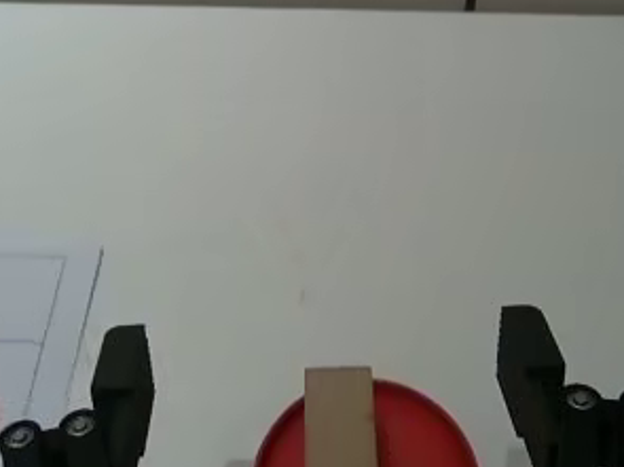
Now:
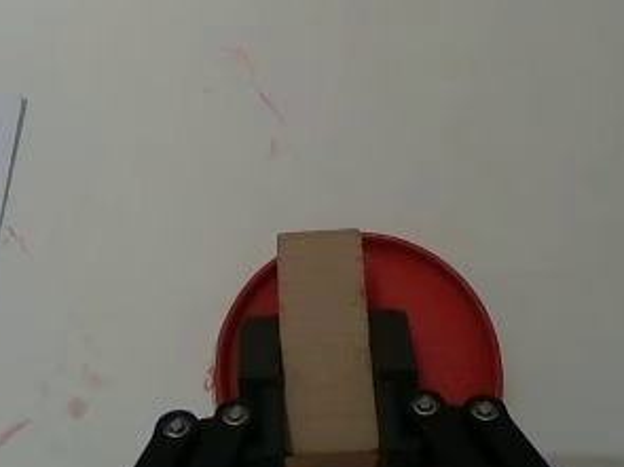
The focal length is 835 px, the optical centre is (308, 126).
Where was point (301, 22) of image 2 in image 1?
[327, 195]
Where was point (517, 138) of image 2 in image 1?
[496, 300]
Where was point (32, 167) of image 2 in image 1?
[106, 303]
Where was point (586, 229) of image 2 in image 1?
hidden
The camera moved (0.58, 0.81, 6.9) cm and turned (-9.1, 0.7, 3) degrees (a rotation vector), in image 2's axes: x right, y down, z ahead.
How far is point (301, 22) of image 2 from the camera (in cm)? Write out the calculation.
Same point in image 1: (327, 195)
Lens distortion: small
With the camera's turn undone = (327, 195) rotated by (9.1, -0.7, -3) degrees = (317, 61)
Parallax in y = 61 - 22 = 39 px
Pixels from centre = 61 - 126 = -65 px
Depth = (focal length * move down - pixels from centre * move ahead) / parallax = (835 * 0.81 - (-65) * 6.9) / 39 = (676.35 - (-448.5)) / 39 = 1124.85 / 39 = 28.8 cm
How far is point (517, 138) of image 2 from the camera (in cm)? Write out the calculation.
Same point in image 1: (496, 300)
Lens distortion: small
With the camera's turn undone = (496, 300) rotated by (9.1, -0.7, -3) degrees = (487, 155)
Parallax in x = 487 - 517 = -30 px
Pixels from centre = 487 - 308 = 179 px
Depth = (focal length * move right - pixels from centre * move ahead) / parallax = (835 * 0.58 - 179 * 6.9) / (-30) = (484.3 - 1235.1) / (-30) = -750.8 / (-30) = 25.0 cm
